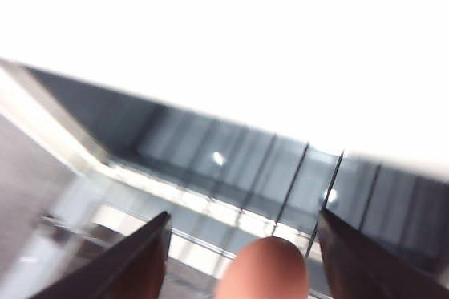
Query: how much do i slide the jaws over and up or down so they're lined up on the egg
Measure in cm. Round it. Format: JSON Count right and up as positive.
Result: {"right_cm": 1, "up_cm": -2}
